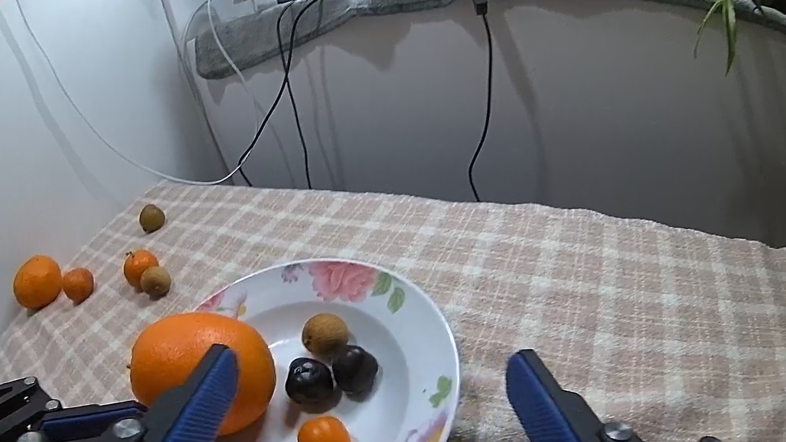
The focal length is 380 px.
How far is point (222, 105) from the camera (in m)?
0.57
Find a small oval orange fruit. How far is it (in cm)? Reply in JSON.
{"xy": [323, 439], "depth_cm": 14.7}
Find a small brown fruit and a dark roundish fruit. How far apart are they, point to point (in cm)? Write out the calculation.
Small brown fruit: at (323, 334), depth ≈ 19.9 cm
Dark roundish fruit: at (354, 367), depth ≈ 18.2 cm
Difference in the image plane ≈ 2.1 cm
Depth difference = 19.9 - 18.2 = 1.7 cm
Distance = √(difference in the image plane² + depth difference²) = √(2.1² + 1.7²) = 2.7 cm
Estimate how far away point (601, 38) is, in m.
0.28
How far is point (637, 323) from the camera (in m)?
0.18
